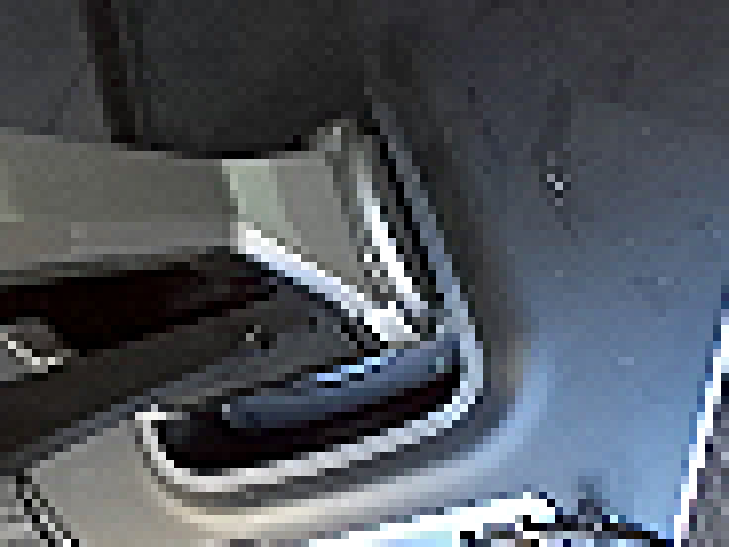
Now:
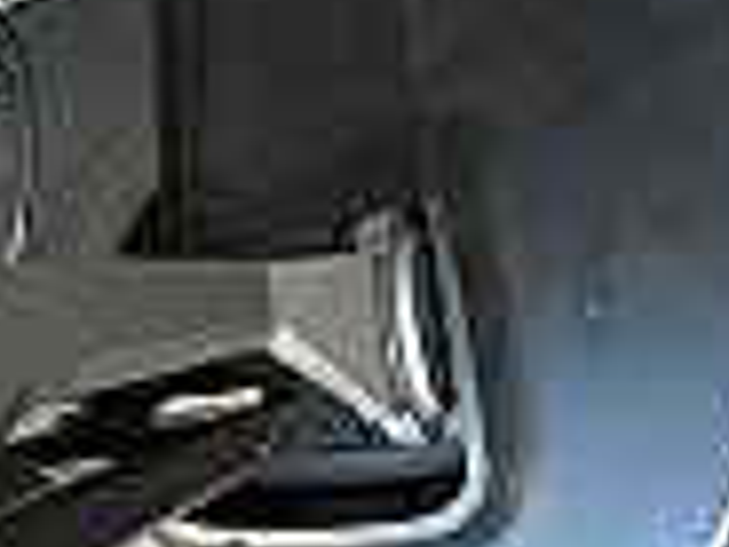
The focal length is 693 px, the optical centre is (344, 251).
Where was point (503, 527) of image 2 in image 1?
[507, 409]
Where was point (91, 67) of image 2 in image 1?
[25, 53]
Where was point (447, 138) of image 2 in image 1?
[386, 48]
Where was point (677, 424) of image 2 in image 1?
[655, 275]
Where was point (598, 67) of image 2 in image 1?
out of view
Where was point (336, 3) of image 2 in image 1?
out of view
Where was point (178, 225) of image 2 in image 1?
hidden
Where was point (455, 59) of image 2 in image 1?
out of view
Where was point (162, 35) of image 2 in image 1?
[90, 9]
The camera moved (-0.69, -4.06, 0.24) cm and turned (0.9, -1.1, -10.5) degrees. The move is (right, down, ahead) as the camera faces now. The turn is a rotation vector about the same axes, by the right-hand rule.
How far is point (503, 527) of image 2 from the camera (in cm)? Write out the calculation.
Match in image 1: (507, 409)
Lens distortion: small
Without the rotation = (507, 409) rotated by (-0.9, 1.1, 10.5) degrees = (489, 450)
Shift in y = 450 - 527 = -77 px
Pixels from centre = 450 - 251 = 199 px
Depth = (focal length * move down - pixels from centre * move ahead) / shift = (693 * (-4.06) - 199 * 0.24) / (-77) = (-2813.58 - 47.76) / (-77) = -2861.34 / (-77) = 37.2 cm
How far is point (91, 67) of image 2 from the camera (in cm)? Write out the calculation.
Match in image 1: (25, 53)
Lens distortion: small
Without the rotation = (25, 53) rotated by (-0.9, 1.1, 10.5) degrees = (82, 13)
Shift in y = 13 - 67 = -54 px
Pixels from centre = 13 - 251 = -238 px
Depth = (focal length * move down - pixels from centre * move ahead) / shift = (693 * (-4.06) - (-238) * 0.24) / (-54) = (-2813.58 - (-57.12)) / (-54) = -2756.46 / (-54) = 51.0 cm
